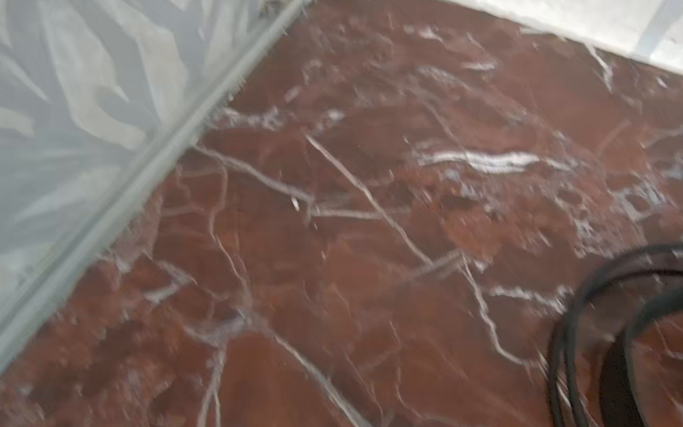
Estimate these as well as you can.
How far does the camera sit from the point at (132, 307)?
Approx. 28.5cm
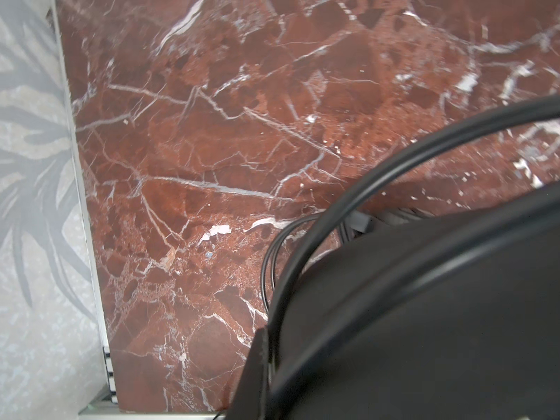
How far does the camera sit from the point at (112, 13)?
Approx. 35.8cm
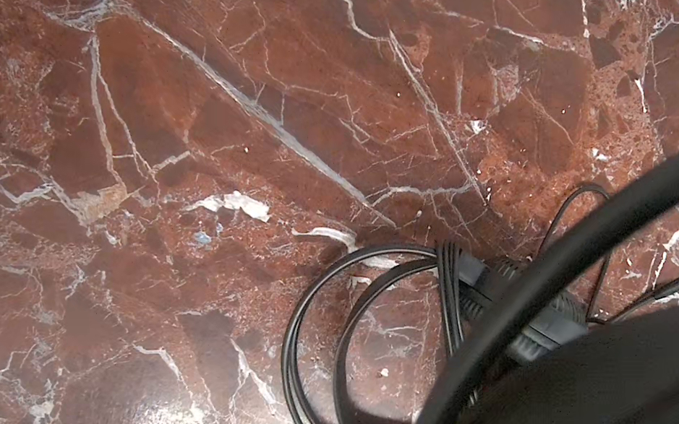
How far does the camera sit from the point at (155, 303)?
Approx. 35.5cm
